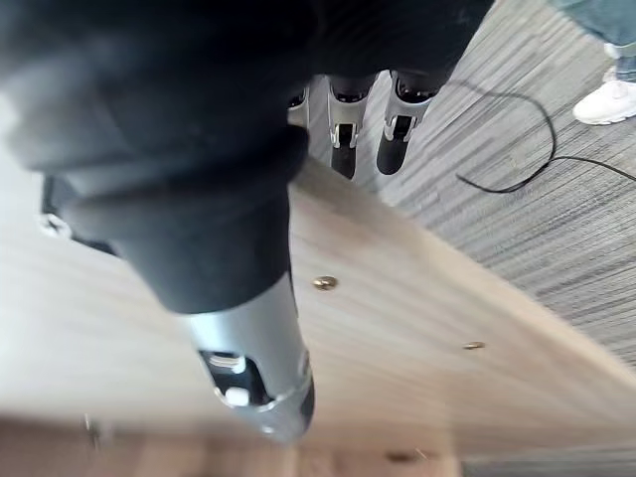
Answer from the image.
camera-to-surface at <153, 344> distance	173 mm
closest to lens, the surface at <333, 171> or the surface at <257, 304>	The surface at <257, 304>
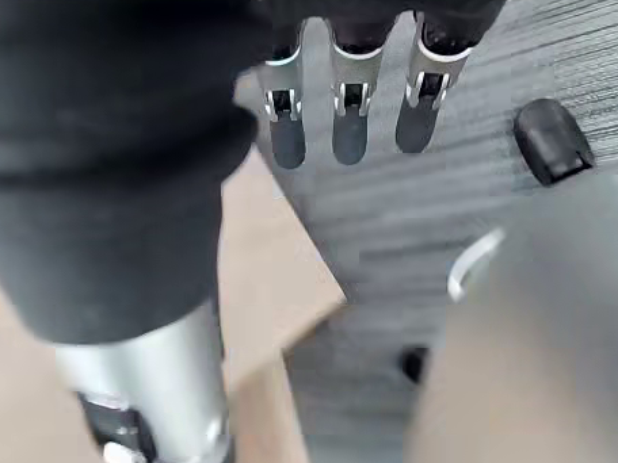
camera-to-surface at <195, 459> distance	91 mm
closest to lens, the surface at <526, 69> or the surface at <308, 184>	The surface at <526, 69>
